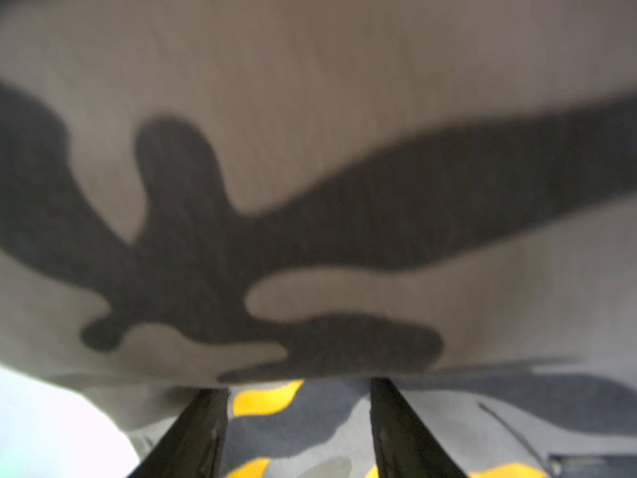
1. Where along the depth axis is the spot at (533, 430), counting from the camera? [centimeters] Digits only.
11
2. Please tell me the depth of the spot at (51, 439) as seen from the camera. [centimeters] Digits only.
12
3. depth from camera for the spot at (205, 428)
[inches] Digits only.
3
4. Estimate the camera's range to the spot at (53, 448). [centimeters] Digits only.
12
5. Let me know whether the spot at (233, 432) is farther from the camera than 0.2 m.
No.
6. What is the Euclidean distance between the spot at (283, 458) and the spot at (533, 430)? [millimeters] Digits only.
98
